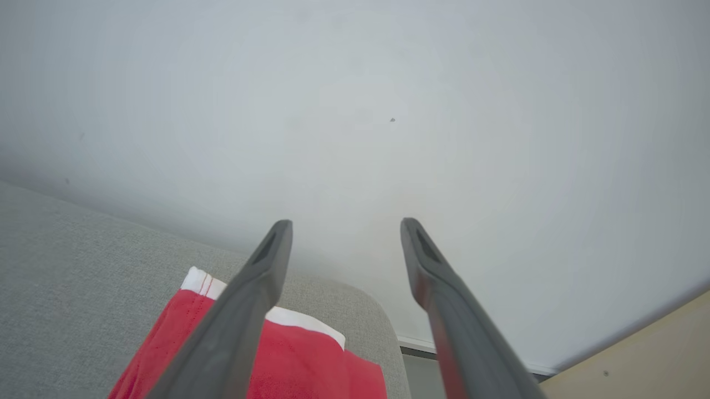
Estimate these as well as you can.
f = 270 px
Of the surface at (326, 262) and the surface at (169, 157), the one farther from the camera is the surface at (326, 262).
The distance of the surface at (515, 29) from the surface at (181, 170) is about 0.480 meters.
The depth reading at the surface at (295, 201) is 0.429 meters.
